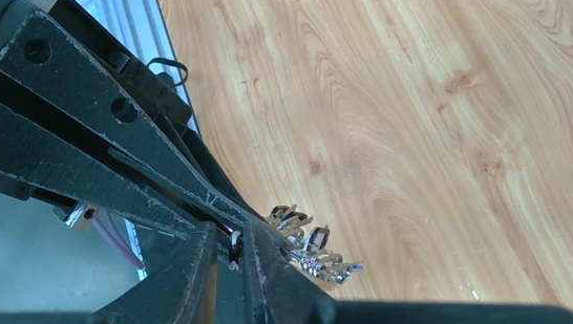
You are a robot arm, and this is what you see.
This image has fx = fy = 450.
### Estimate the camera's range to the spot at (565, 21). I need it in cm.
47.3 cm.

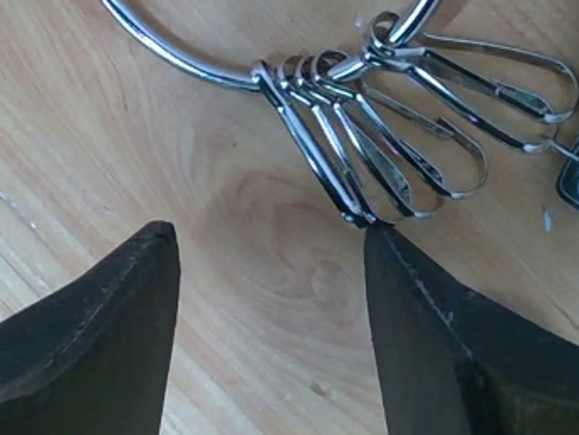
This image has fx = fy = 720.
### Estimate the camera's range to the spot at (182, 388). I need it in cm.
18.2 cm.

